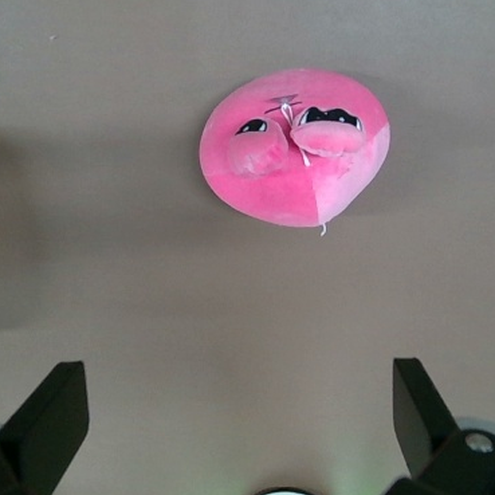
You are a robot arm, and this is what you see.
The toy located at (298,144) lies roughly 265 millimetres from the fingertips.
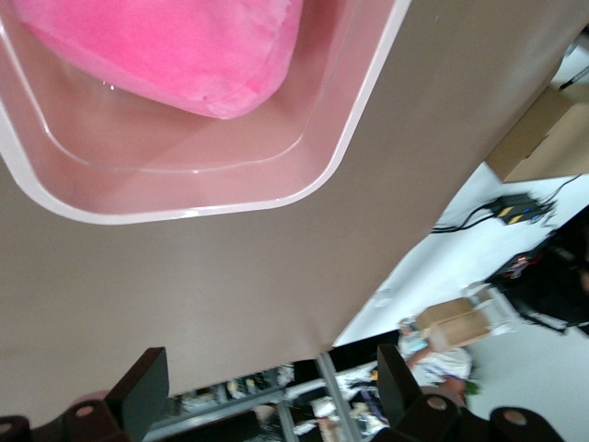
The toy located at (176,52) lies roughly 233 millimetres from the fingertips.
